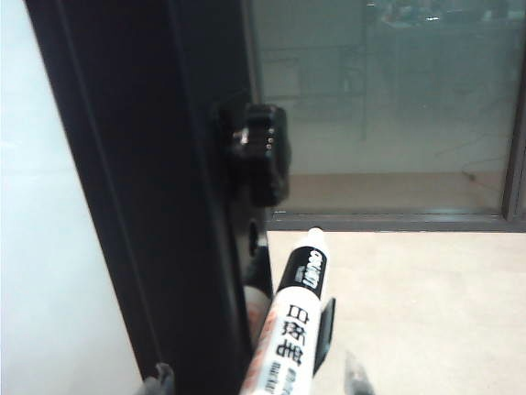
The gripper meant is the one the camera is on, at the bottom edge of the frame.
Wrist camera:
<question>The black knob at [261, 151]: how do the jaws need to move on all three axes to get there? In cm, please. Round it.</question>
<answer>right 0; up 5; forward 2</answer>
<question>Tell the distance of the fingers tips to the pen at [291, 352]. In cm, please. Round it. Number only.</question>
<answer>1</answer>
